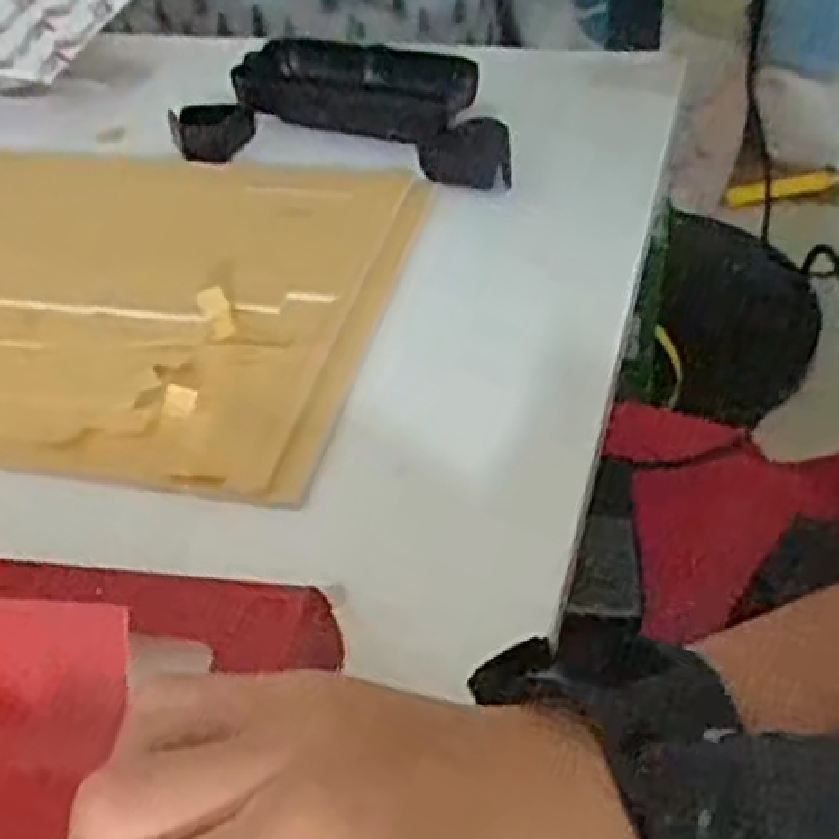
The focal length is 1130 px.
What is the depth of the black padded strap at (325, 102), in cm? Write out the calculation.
Opposite edges: (167, 113), (511, 149)
Physical span ≈ 15.7 cm
Span in pixels = √((511 − 167)² + (149 − 113)²) = 346 px
Distance = focal length × physical span / span in pixels = 1130 × 15.7 / 346 = 51.3 cm
